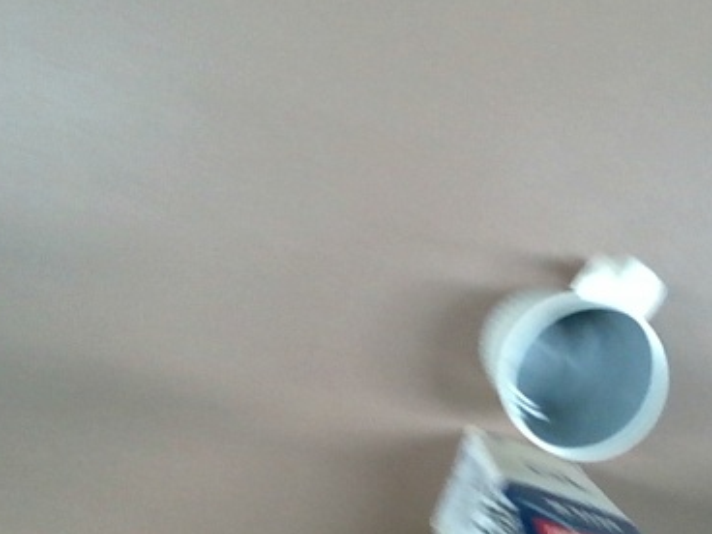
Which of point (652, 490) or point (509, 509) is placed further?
point (652, 490)

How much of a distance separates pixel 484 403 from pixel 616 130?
18.6cm

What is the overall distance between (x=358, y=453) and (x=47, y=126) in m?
0.265

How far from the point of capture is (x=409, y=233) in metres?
0.458

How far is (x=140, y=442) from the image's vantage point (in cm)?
47.0

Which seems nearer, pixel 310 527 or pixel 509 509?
pixel 509 509

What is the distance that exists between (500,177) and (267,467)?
0.229 m

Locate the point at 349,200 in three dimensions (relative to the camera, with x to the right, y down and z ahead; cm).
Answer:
(-0.3, -3.9, 45.9)

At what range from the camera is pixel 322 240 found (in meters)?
0.460

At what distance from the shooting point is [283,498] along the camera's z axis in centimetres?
46.8

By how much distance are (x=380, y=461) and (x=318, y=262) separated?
5.12 inches

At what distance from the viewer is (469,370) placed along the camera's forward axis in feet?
1.510

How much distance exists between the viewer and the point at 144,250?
0.465 metres

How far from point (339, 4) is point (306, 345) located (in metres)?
0.200

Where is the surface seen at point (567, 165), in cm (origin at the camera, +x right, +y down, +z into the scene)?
(12.9, -6.2, 45.3)

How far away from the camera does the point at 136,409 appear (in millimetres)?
469

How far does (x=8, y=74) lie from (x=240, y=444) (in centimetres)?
25.1

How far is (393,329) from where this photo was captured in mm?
461

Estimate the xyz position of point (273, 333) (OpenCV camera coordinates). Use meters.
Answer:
(-0.049, 0.041, 0.464)

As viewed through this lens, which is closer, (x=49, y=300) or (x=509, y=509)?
(x=509, y=509)

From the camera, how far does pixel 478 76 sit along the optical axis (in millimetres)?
453
